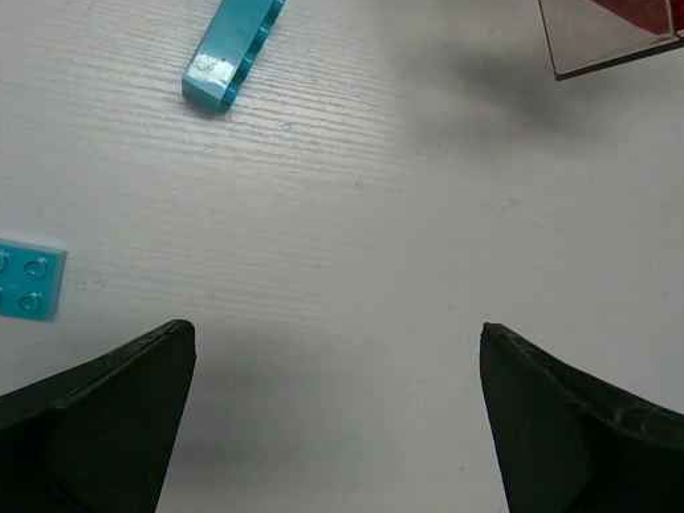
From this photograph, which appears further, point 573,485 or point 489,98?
point 489,98

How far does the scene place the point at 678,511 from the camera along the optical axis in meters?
0.056

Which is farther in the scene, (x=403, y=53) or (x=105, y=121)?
(x=403, y=53)

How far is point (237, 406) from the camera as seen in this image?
283mm

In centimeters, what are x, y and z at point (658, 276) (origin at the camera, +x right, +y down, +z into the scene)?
(22.1, 1.4, 35.6)

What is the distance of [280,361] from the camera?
28.8 cm

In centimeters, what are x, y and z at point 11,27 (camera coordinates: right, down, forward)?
(-15.0, -10.4, 24.0)

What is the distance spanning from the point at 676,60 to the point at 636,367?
8.30 inches

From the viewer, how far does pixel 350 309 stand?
296 millimetres

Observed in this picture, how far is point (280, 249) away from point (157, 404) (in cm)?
16.5

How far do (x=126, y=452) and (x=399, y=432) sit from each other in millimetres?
231

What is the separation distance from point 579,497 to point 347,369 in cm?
22.3

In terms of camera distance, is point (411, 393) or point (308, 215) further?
point (411, 393)

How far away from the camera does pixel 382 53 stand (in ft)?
0.946

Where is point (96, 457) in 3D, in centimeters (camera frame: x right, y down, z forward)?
(-4.5, 3.7, 9.4)

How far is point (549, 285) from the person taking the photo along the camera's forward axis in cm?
33.2

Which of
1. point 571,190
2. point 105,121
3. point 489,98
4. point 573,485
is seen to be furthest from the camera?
point 571,190

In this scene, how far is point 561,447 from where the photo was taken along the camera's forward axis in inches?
3.47

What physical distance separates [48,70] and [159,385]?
19.3cm

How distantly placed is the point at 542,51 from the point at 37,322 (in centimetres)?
31.8

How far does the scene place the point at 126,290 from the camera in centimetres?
26.3

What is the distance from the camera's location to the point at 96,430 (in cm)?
9.4

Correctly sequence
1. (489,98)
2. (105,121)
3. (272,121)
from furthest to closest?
(489,98) > (272,121) > (105,121)
